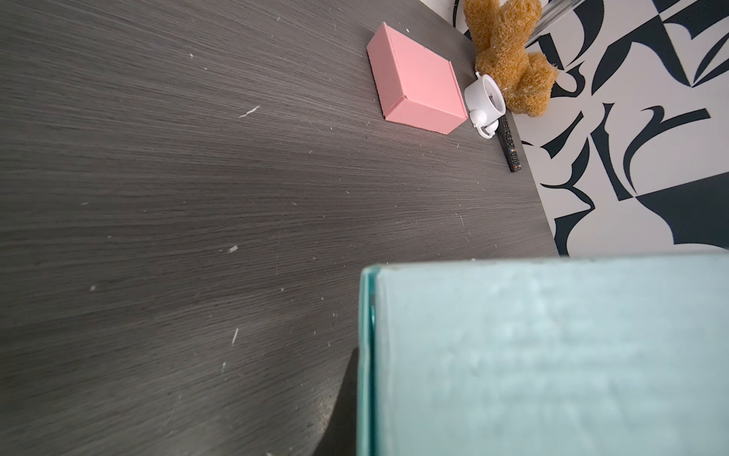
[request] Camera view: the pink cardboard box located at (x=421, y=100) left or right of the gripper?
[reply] Right
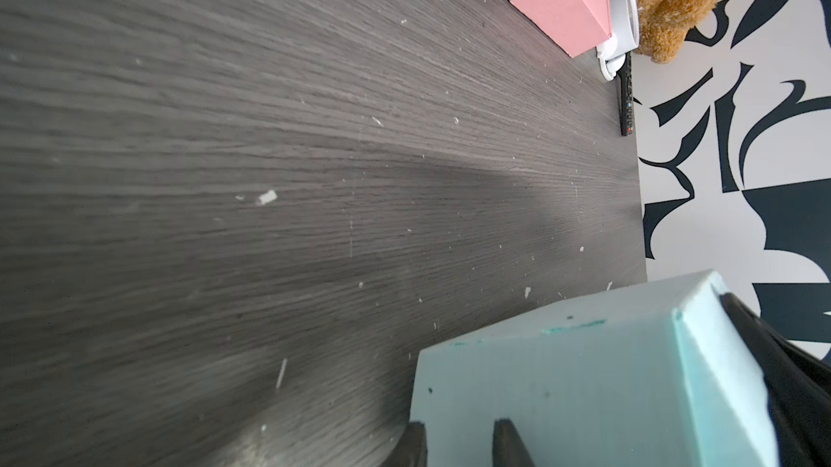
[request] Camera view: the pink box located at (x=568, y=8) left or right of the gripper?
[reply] Right
